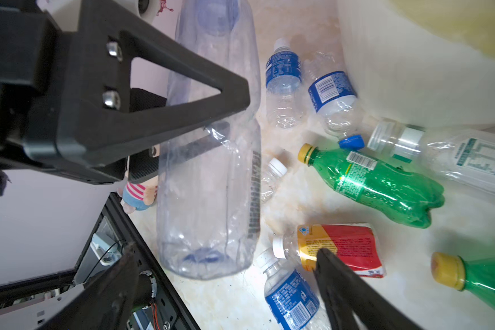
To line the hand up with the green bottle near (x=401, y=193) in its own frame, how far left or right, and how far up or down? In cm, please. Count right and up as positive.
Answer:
(+20.5, -5.2)
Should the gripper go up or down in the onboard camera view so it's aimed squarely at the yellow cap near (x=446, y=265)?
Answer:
down
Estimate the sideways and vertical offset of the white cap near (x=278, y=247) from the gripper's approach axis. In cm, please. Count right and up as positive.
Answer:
(+8.1, -16.4)
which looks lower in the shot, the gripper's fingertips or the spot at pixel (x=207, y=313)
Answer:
the spot at pixel (x=207, y=313)
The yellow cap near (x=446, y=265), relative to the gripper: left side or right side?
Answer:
right
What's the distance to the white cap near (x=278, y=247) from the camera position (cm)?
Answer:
28.8
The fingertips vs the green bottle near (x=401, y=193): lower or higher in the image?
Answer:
lower
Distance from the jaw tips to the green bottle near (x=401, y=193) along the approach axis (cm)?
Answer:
11.2
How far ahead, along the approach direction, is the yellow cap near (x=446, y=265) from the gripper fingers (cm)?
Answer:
6.5
